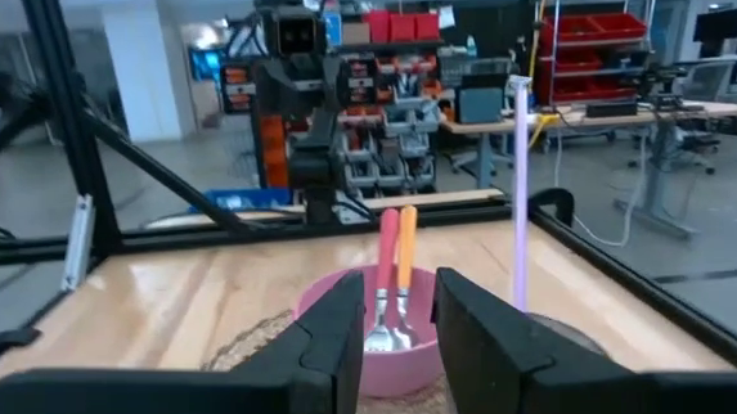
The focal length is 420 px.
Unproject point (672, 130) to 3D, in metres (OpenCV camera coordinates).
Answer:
(1.904, -0.480, 2.656)

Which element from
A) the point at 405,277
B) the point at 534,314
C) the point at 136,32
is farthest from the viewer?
the point at 136,32

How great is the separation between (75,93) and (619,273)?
786 millimetres

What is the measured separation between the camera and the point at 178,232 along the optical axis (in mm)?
725

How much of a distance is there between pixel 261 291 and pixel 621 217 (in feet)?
9.84

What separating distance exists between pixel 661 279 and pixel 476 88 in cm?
135.6

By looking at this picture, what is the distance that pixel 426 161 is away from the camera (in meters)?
2.35

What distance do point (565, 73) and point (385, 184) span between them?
2.67 meters

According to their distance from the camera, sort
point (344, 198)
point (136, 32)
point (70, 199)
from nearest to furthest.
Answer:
point (344, 198) → point (70, 199) → point (136, 32)

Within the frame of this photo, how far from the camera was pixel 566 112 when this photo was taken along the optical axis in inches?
93.17

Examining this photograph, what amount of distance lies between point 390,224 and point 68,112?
517mm

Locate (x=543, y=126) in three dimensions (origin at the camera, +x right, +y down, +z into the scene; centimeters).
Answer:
(92.9, -42.7, 224.4)

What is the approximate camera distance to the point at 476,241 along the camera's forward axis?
26.10 inches

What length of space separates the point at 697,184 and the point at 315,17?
4.09 metres

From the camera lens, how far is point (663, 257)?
91.75 inches

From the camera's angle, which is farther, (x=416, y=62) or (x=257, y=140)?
(x=257, y=140)

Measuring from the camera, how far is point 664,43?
4692 millimetres

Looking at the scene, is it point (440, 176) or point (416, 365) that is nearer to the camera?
point (416, 365)

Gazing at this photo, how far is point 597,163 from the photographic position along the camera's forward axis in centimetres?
423.0

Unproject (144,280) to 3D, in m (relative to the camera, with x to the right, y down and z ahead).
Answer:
(-0.325, 0.107, 0.589)

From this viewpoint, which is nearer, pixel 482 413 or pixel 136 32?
pixel 482 413

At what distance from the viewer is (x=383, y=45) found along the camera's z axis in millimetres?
2139

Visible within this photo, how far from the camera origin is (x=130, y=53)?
4890mm
